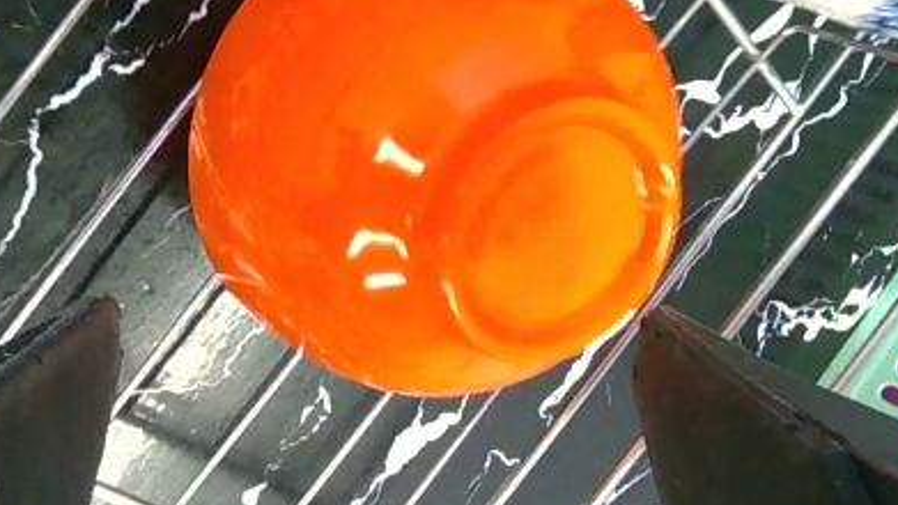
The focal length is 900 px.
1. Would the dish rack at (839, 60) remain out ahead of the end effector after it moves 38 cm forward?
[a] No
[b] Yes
[a] No
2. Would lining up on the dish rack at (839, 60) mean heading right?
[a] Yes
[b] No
[a] Yes
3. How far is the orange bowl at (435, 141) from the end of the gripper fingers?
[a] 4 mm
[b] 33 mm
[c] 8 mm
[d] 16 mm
[b] 33 mm
